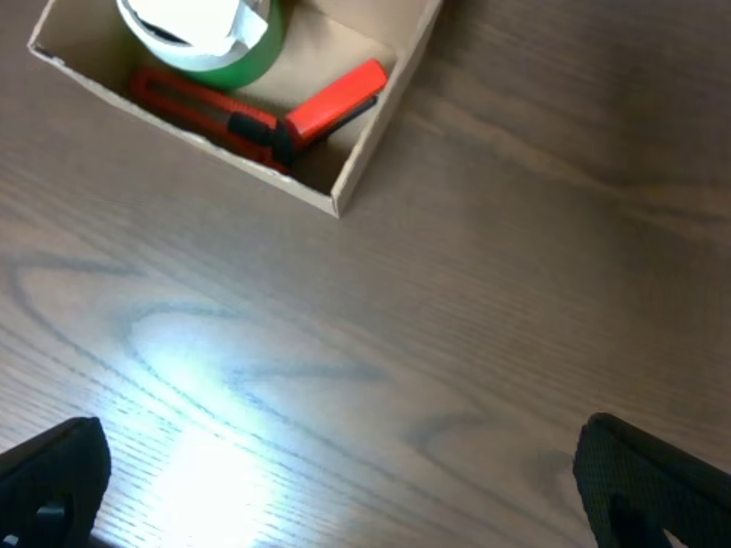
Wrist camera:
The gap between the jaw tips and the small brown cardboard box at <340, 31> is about 34.2 cm.
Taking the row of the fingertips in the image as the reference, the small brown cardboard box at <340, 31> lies above it.
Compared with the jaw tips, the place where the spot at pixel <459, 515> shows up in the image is lower.
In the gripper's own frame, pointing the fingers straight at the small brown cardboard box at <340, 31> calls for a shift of 0.1 cm to the left and 8.2 cm up.
